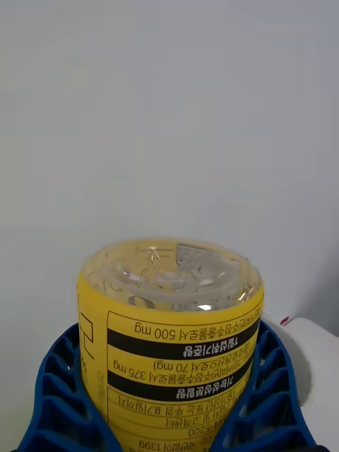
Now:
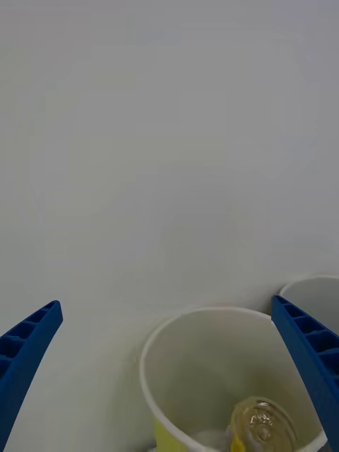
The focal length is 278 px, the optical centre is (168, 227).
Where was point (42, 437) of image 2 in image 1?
out of view
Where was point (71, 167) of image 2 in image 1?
out of view
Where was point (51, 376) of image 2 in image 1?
out of view
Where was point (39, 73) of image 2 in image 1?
out of view
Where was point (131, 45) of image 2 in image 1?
out of view
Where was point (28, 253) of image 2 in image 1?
out of view
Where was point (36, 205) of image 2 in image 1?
out of view
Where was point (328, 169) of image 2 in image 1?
[225, 216]
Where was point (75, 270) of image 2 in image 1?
out of view
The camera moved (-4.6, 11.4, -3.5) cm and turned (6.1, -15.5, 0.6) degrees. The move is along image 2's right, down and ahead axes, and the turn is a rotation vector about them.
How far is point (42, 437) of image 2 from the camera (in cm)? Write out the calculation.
In image 1: out of view, so can't triangulate
Depth by eye ≈ 34.7 cm
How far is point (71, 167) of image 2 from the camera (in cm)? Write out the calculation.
In image 1: out of view, so can't triangulate
Depth by eye ≈ 27.3 cm
